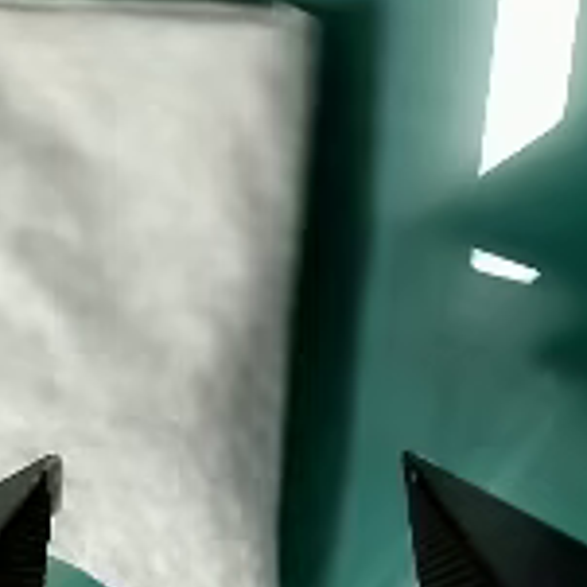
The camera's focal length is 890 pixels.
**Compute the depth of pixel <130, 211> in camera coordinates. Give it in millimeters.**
I'd say 192 mm.

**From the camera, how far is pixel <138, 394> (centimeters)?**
It's 20.6 cm away.

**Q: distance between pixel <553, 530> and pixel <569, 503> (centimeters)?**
Around 6.0 cm, point to point.

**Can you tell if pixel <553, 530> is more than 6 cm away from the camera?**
yes

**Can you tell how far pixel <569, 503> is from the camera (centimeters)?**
I'd estimate 18.8 cm.

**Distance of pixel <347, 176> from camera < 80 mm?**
no

